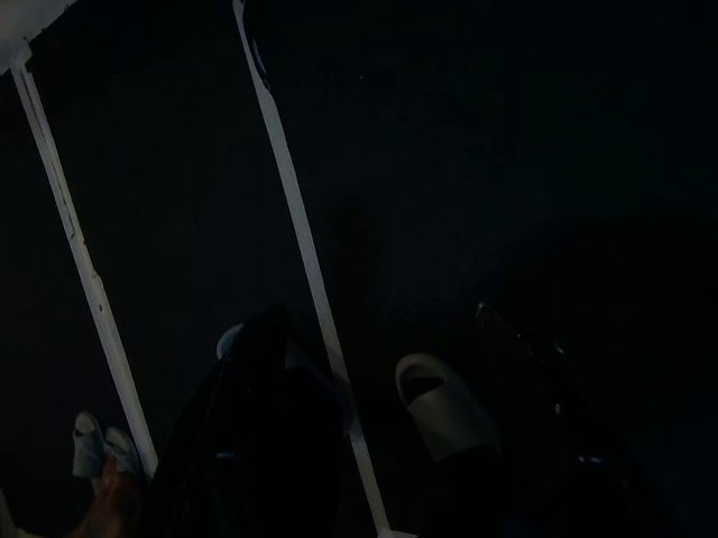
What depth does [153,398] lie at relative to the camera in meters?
0.702

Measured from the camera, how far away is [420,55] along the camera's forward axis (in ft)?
1.405

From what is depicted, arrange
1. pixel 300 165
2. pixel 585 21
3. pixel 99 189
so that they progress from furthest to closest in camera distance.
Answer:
pixel 99 189, pixel 300 165, pixel 585 21

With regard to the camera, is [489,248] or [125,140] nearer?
[489,248]

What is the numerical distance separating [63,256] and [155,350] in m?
0.243

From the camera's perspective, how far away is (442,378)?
1.547 feet

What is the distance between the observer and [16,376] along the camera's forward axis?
2.899 feet

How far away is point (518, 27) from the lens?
38.9cm

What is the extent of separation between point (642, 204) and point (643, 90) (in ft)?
0.294

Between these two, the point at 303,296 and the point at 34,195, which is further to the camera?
the point at 34,195

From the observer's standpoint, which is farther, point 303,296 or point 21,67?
point 21,67

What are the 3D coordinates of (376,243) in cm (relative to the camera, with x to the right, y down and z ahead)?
(1.4, -2.6, 48.4)

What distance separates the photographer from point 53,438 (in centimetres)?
85.3

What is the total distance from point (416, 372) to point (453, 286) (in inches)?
4.02

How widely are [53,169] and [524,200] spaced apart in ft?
2.350

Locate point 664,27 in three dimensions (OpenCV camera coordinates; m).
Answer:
(0.228, -0.183, 0.345)

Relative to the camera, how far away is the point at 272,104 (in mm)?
510

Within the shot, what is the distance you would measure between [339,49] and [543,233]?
0.891ft

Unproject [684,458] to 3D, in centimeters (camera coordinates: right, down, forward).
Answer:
(27.8, 16.5, 39.4)

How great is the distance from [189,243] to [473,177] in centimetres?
38.2

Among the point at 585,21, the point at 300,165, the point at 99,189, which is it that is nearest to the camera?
the point at 585,21

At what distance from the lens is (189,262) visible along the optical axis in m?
0.610

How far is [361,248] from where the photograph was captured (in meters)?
0.492
